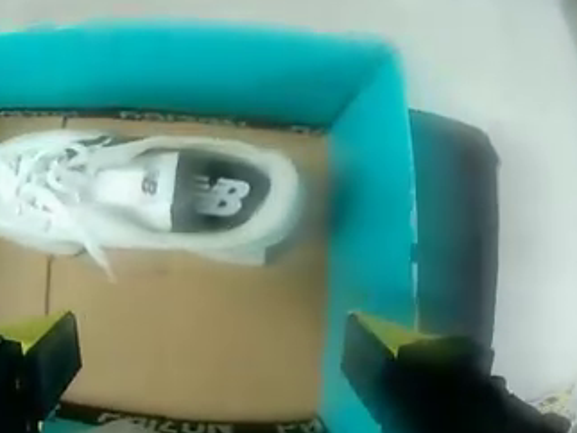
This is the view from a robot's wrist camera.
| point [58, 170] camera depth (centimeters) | 21.2 |
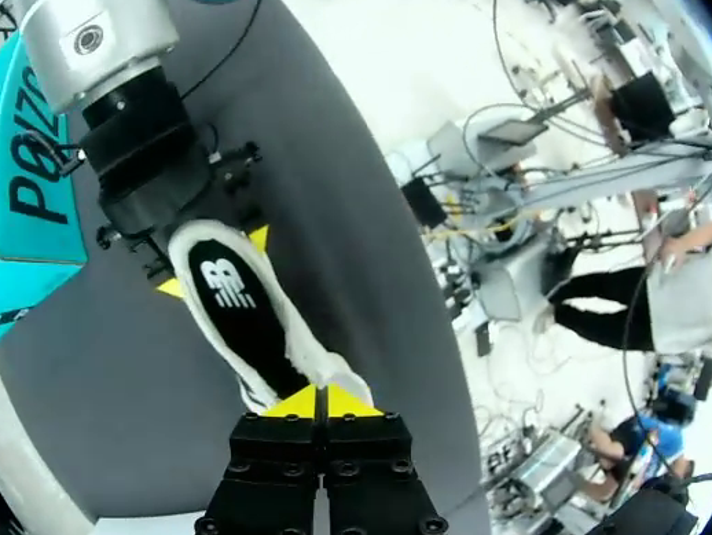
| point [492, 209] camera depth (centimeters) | 105.7 |
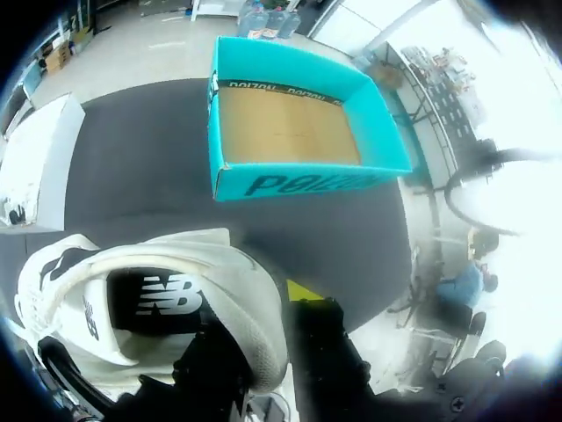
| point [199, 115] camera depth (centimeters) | 34.1 |
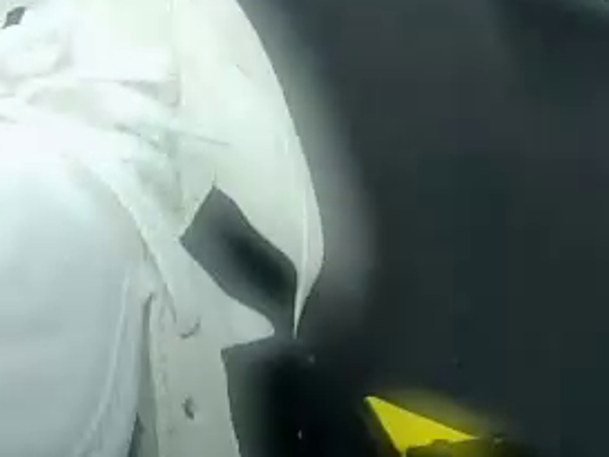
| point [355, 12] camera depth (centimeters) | 19.6 |
